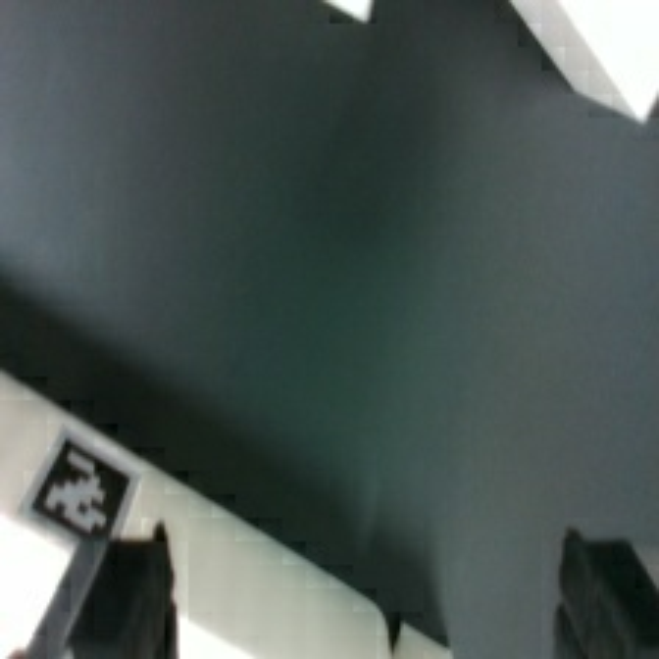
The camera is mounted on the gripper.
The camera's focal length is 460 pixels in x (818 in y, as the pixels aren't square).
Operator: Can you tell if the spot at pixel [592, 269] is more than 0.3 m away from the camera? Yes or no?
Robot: no
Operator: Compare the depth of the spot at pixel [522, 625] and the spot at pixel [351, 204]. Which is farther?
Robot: The spot at pixel [522, 625], I'd say.
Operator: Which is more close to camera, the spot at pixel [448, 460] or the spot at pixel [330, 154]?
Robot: Should be the spot at pixel [330, 154].
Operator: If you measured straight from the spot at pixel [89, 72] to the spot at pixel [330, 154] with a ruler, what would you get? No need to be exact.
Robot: The distance is about 0.07 m.
